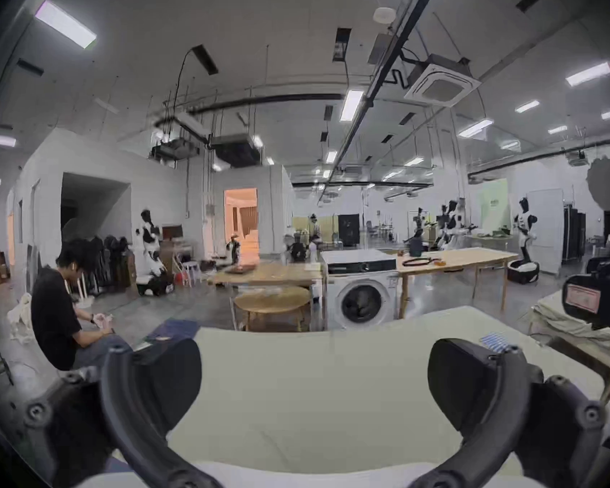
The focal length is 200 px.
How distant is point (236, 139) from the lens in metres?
4.69

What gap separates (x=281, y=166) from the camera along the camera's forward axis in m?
6.25

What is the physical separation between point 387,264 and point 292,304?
2.970 feet

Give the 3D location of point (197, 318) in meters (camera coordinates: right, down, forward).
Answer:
(-1.387, 0.960, 2.308)

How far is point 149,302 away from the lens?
8.808 feet

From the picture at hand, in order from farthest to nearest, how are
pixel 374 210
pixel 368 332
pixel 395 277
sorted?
pixel 374 210 > pixel 395 277 > pixel 368 332

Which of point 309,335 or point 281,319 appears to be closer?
point 309,335

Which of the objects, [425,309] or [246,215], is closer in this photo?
[425,309]

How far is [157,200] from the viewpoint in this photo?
450.4 centimetres

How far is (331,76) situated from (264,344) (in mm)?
6177

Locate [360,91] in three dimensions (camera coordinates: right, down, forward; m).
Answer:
(0.942, -2.632, 2.809)

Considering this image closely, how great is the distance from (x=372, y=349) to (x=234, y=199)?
22.614 ft

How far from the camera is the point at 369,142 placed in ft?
28.47

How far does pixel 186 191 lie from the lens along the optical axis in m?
5.56

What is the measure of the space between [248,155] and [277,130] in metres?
3.41

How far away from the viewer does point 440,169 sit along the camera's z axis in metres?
5.57

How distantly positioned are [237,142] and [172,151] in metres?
1.92

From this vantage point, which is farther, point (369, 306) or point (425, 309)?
point (425, 309)

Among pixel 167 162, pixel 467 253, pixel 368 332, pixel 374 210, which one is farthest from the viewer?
pixel 374 210

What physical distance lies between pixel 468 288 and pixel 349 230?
5721 millimetres

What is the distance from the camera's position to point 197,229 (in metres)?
5.64

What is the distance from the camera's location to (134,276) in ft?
11.68

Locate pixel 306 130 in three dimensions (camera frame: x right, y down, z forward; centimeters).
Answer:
(4.8, -483.7, 786.9)
